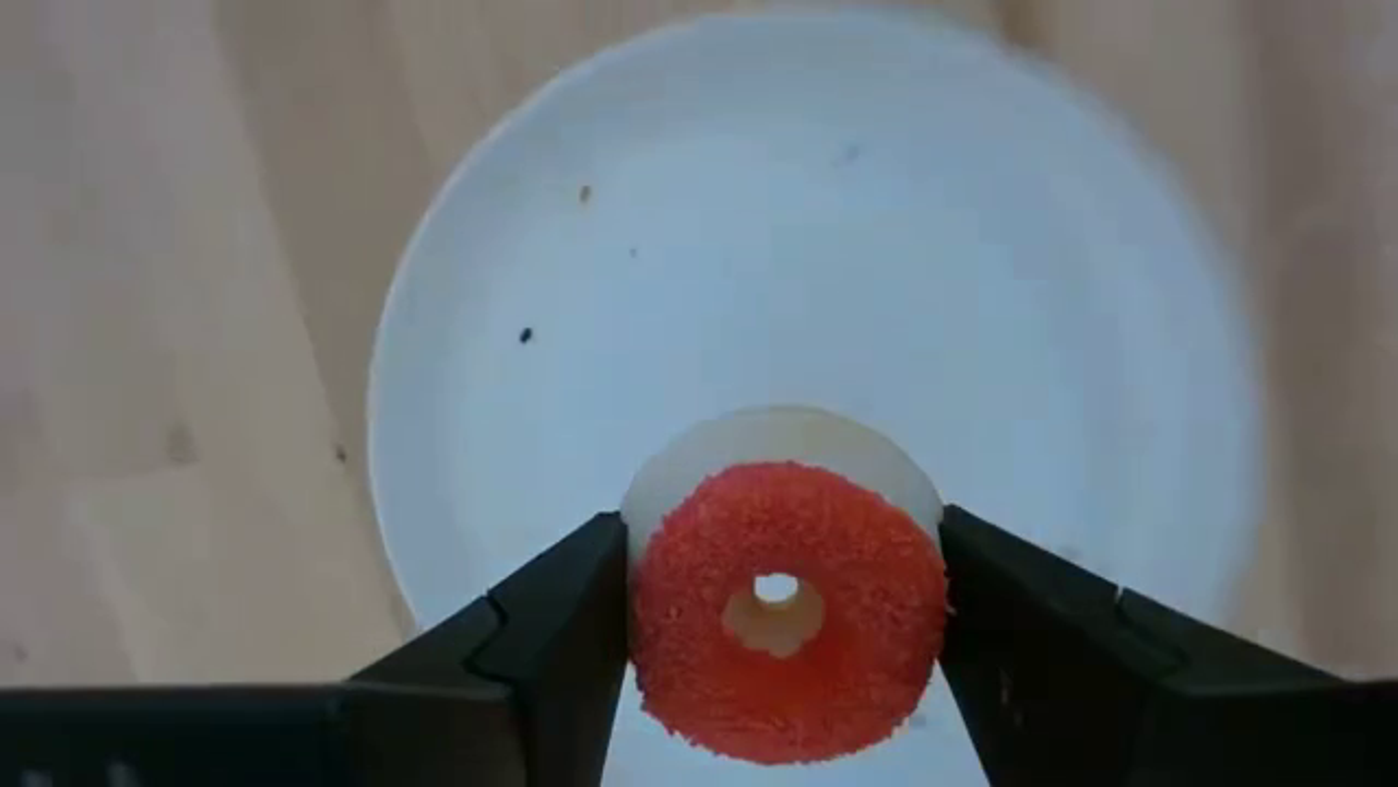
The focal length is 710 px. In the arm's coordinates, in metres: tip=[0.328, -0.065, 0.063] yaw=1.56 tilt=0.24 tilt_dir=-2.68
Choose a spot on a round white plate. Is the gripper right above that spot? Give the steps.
Round white plate: at (547, 329)
Where the gripper would land: (769, 523)
Gap right in the image ≈ -0.058 m
Gap up in the image ≈ 0.027 m
Image right, in the arm's axes = (cos(yaw), sin(yaw)) = (cos(1.56), sin(1.56)) = (0.011, 1.000)
Image up, in the arm's axes = (-sin(yaw), cos(yaw)) = (-1.000, 0.011)
Move = gap right × image right + gap up × image up = -0.058 × (0.011, 1.000) + 0.027 × (-1.000, 0.011) = (-0.028, -0.058) m
Goal = tip + move = (0.328, -0.065) + (-0.028, -0.058) = (0.300, -0.123) m
Distance to move = √((-0.028)² + (-0.058)²) = 0.064 m
Lined up (within 0.02 m)? 0.064 ≥ 0.02, so no
